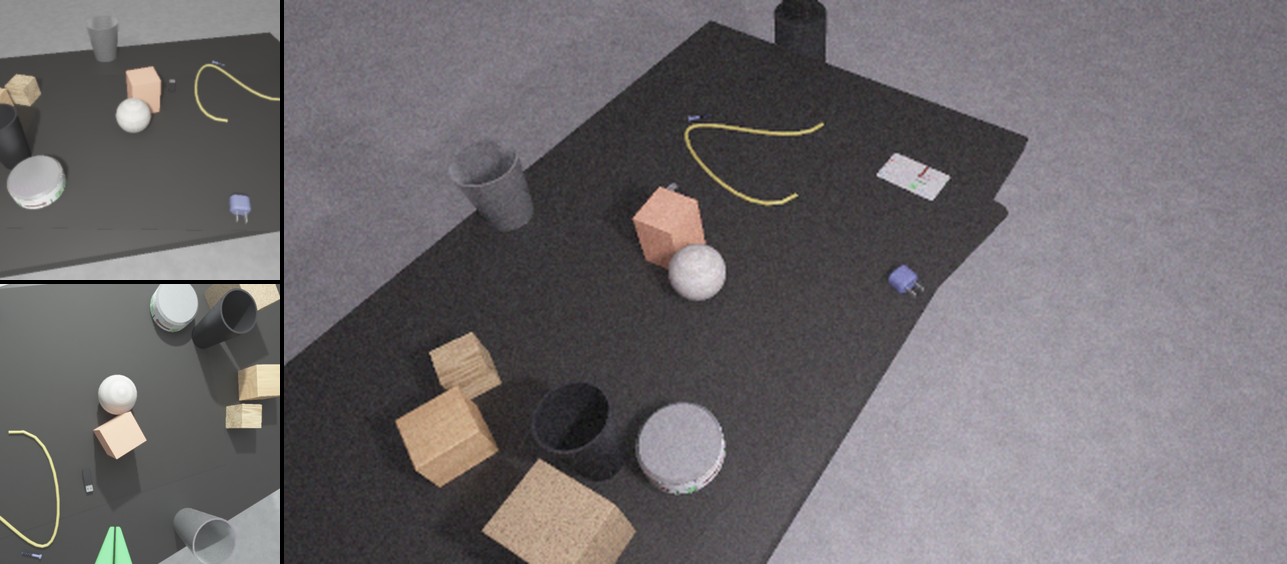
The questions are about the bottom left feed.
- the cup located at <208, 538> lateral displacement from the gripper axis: right: 17.0 centimeters
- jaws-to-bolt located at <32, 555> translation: left: 15.2 centimeters, down: 26.2 centimeters, forward: 17.4 centimeters
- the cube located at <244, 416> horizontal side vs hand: right
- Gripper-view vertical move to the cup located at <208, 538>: down
